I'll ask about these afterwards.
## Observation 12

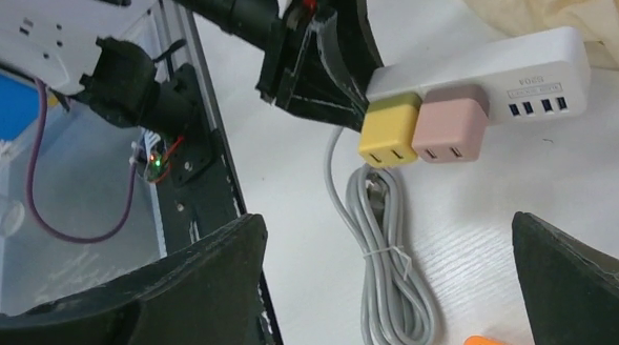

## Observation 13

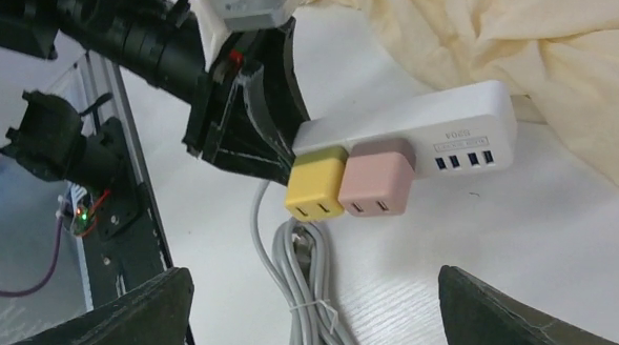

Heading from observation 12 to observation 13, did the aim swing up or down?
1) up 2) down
1)
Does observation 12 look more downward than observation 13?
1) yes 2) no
1)
